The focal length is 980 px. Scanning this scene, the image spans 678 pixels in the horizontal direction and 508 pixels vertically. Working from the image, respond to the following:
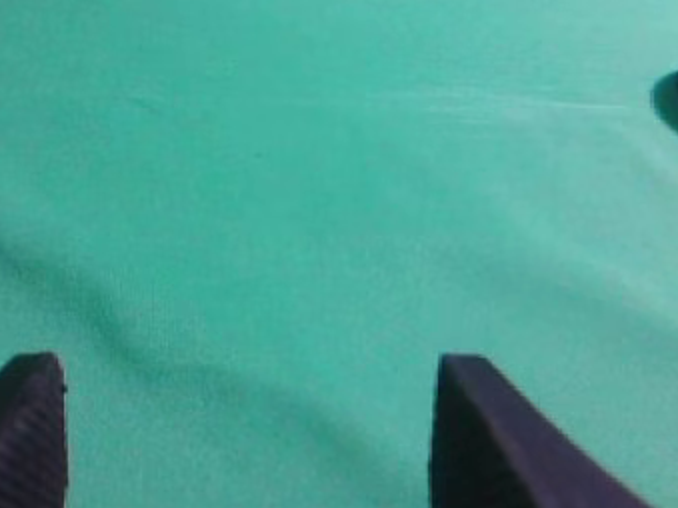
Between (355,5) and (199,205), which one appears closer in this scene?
(199,205)

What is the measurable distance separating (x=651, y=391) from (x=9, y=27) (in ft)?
0.816

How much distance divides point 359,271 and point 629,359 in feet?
0.242

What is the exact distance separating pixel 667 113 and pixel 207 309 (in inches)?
7.34

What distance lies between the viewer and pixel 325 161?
1.038 ft

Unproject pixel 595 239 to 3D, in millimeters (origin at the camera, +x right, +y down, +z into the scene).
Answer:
(75, -5, 303)

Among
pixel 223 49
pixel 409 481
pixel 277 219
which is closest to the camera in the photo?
pixel 409 481

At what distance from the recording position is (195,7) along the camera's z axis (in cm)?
37.5

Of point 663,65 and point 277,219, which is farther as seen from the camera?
point 663,65

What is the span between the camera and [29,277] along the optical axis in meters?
0.265

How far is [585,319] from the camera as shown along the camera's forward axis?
0.279 meters

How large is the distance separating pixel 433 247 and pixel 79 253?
4.04 inches

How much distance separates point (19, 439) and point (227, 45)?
27.9cm

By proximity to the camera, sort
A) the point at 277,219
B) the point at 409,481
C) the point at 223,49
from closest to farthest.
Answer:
1. the point at 409,481
2. the point at 277,219
3. the point at 223,49

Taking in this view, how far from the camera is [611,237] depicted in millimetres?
305

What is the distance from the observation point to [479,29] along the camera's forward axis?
15.12 inches

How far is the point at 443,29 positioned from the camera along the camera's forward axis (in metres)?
0.381

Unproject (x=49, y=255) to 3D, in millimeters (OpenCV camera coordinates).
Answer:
(-81, 1, 272)

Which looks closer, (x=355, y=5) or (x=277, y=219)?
(x=277, y=219)

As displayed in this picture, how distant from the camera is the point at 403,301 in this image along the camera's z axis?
27.6 centimetres

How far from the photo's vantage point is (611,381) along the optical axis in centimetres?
26.5

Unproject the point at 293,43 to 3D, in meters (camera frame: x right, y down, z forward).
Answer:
(-0.017, -0.079, 0.363)

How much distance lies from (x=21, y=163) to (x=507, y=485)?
238 mm
